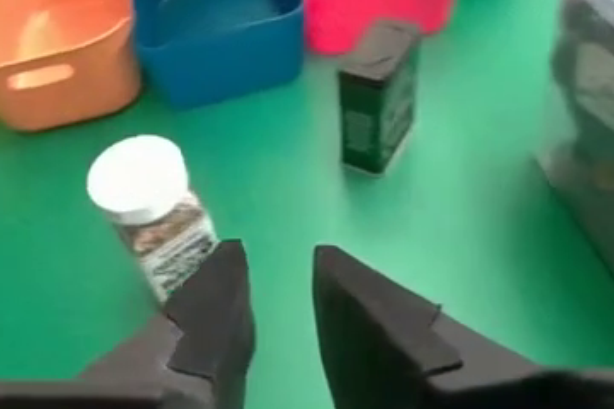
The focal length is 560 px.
[request] Which side edge, right or left, would the white-topped jar leave the frame through if it took the shortest horizontal path out?
[reply] left
[request] Would pushing the white-topped jar toward the gripper mean moving it leftward in the camera's view?
[reply] no
